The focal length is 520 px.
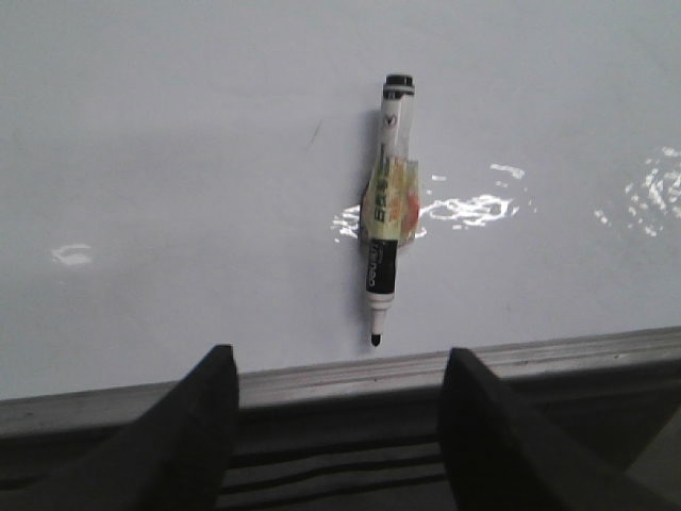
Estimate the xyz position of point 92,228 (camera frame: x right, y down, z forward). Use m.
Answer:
(-0.127, -0.003, 0.269)

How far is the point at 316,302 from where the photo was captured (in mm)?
280

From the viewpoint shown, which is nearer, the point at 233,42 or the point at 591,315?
the point at 233,42

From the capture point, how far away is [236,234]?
0.273 meters

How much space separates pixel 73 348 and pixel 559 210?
26.7 cm

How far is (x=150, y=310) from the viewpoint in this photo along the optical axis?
0.275 metres

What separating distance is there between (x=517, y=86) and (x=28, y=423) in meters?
0.310

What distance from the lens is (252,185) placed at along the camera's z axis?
271 mm

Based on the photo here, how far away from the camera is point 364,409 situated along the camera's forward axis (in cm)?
29.1

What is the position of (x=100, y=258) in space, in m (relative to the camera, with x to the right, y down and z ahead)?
(-0.123, 0.012, 0.270)

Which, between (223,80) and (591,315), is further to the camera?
(591,315)

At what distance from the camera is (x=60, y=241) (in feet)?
0.880

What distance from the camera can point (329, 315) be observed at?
281 millimetres

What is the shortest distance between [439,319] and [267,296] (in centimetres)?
9.4

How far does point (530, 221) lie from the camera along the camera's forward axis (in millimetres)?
285

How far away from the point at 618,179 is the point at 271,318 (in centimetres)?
20.2

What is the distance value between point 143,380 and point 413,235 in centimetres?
16.2

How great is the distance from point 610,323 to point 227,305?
0.210 m

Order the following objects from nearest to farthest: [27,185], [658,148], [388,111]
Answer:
1. [388,111]
2. [27,185]
3. [658,148]

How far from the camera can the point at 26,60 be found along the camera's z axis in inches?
10.15

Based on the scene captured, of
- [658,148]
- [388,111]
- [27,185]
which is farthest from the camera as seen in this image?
[658,148]

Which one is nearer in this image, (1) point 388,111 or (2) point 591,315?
(1) point 388,111

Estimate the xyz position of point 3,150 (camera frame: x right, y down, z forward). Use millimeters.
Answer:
(-167, -41, 262)
